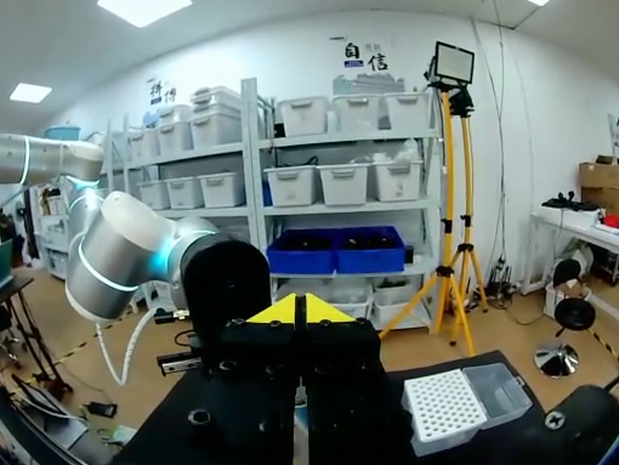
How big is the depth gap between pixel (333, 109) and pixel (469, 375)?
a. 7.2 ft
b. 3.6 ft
b
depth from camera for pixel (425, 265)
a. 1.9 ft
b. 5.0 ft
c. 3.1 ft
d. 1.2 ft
b
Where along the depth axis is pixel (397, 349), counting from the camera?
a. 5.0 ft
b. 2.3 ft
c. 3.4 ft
a
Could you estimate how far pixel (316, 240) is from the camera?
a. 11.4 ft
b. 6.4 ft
b
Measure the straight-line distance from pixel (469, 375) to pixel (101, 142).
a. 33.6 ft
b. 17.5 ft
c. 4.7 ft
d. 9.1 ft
d
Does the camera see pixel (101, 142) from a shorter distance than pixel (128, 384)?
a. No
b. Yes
a
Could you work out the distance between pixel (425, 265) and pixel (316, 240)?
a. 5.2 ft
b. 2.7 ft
b
